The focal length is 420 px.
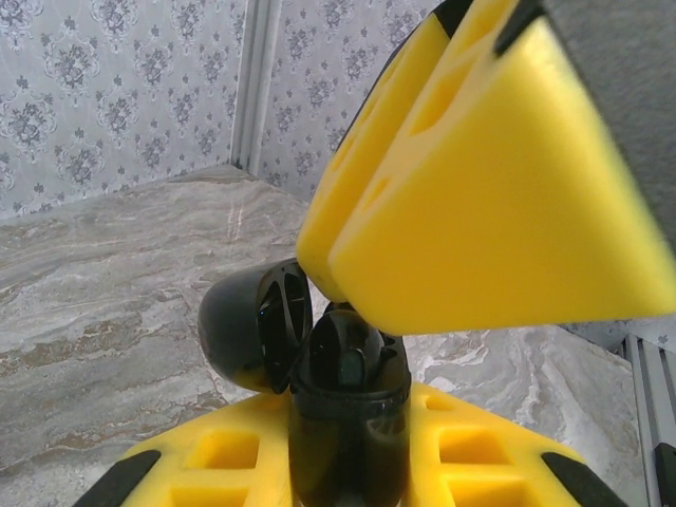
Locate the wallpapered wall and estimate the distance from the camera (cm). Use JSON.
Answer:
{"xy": [106, 95], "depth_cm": 55.0}

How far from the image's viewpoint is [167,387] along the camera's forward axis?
34.9 cm

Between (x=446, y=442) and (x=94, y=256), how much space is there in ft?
1.633

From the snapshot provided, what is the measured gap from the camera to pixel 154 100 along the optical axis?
0.618 metres

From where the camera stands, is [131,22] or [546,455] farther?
[131,22]

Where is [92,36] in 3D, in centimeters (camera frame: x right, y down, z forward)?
(-30.9, -26.8, 50.4)

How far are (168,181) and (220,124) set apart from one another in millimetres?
163

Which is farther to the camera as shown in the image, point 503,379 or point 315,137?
point 315,137

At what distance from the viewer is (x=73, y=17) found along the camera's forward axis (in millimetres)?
477

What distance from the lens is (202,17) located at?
24.64 inches

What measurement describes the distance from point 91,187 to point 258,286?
635mm

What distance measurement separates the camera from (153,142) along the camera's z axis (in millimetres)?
649

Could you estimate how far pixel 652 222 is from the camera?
0.138ft

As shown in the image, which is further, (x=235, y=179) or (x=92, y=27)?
(x=235, y=179)

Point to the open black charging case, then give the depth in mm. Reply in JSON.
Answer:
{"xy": [349, 423], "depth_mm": 61}

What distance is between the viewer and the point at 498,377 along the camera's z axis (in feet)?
1.499

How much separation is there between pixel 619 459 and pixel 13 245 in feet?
2.185

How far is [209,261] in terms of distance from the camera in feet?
1.673

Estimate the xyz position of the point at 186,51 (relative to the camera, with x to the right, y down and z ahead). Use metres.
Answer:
(-0.240, -0.310, 0.628)
